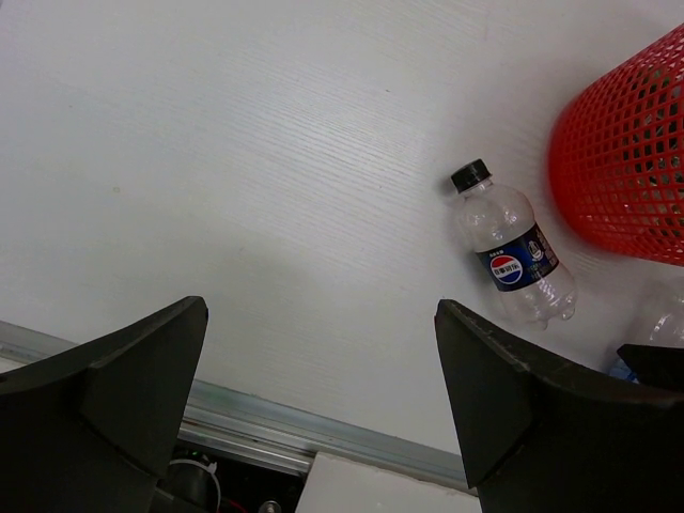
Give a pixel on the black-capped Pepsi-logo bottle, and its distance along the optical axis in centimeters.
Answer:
(511, 257), 34.3 cm
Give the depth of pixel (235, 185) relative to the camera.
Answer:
Approx. 35.1 cm
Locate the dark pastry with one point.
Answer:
Not in view
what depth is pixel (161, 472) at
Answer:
Approx. 11.6 cm
